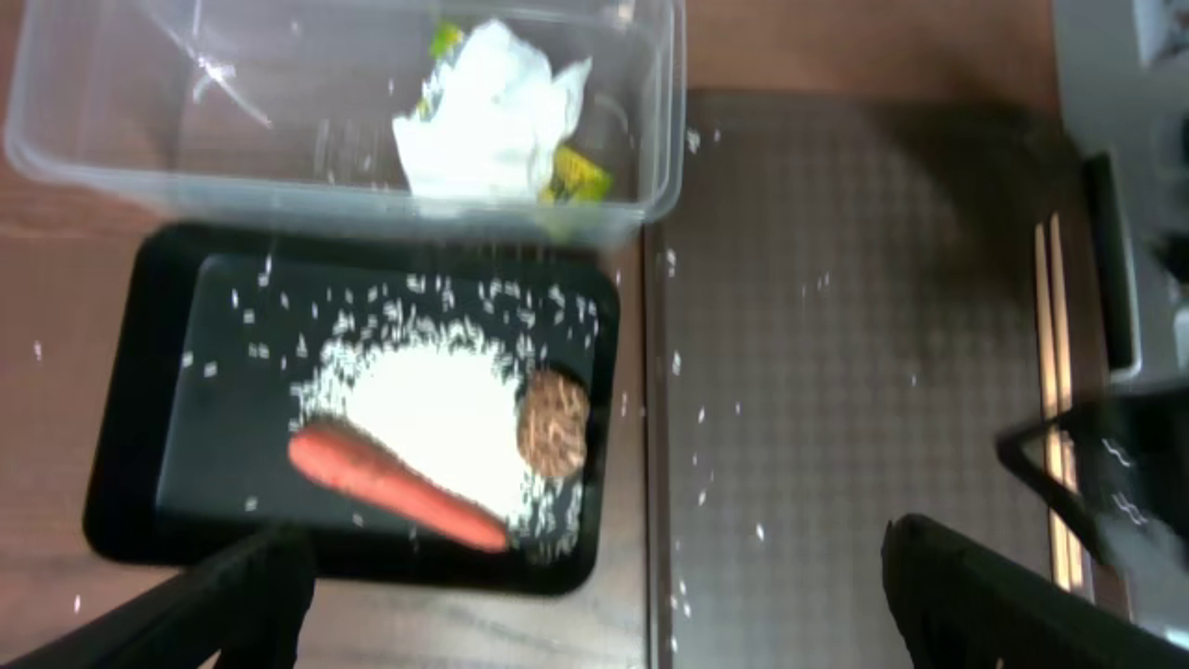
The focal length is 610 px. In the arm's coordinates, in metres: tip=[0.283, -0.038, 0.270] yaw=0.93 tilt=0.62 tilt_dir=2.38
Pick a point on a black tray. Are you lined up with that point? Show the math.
Black tray: at (149, 428)
Where the gripper would land if lowered vertically: (557, 461)
Gap right in the image ≈ -0.236 m
Gap up in the image ≈ 0.016 m
Image right, in the arm's axes = (cos(yaw), sin(yaw)) = (cos(0.93), sin(0.93)) = (0.598, 0.802)
Image up, in the arm's axes = (-sin(yaw), cos(yaw)) = (-0.802, 0.598)
Move = gap right × image right + gap up × image up = -0.236 × (0.598, 0.802) + 0.016 × (-0.802, 0.598) = (-0.154, -0.180) m
Target = tip + move = (0.283, -0.038) + (-0.154, -0.180) = (0.129, -0.218) m
Length of the move = √((-0.154)² + (-0.180)²) = 0.237 m
Lined up (within 0.02 m)? 0.237 ≥ 0.02, so no
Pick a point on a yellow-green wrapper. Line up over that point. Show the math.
Yellow-green wrapper: at (580, 175)
Where the gripper would land if lowered vertically: (557, 461)
Gap right in the image ≈ 0.011 m
Gap up in the image ≈ 0.179 m
Image right, in the arm's axes = (cos(yaw), sin(yaw)) = (cos(0.93), sin(0.93)) = (0.598, 0.802)
Image up, in the arm's axes = (-sin(yaw), cos(yaw)) = (-0.802, 0.598)
Move = gap right × image right + gap up × image up = 0.011 × (0.598, 0.802) + 0.179 × (-0.802, 0.598) = (-0.137, 0.116) m
Target = tip + move = (0.283, -0.038) + (-0.137, 0.116) = (0.146, 0.078) m
Length of the move = √((-0.137)² + 0.116²) = 0.180 m
Lined up before the move (within 0.02 m)? 0.180 ≥ 0.02, so no
